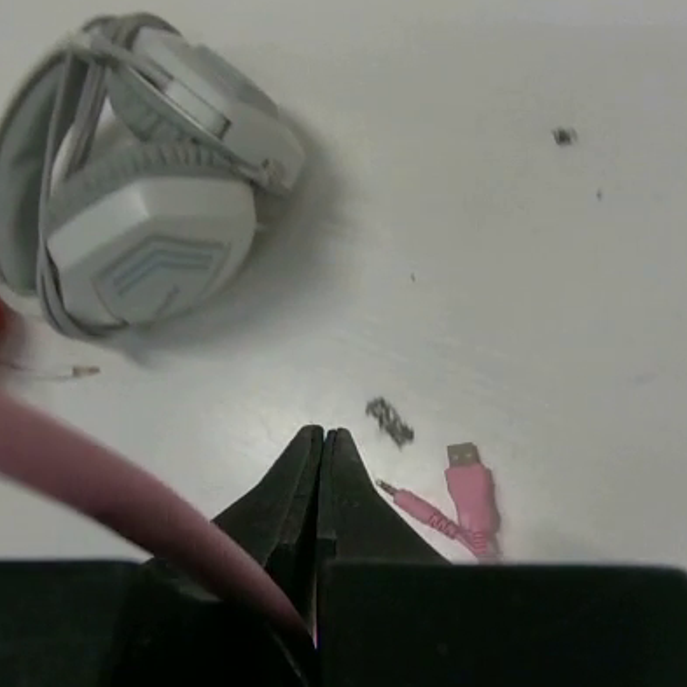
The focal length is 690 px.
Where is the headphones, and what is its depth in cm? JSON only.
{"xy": [123, 235], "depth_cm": 30.0}
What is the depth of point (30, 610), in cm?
3.2
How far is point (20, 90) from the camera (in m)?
0.407
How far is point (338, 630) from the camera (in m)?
0.032
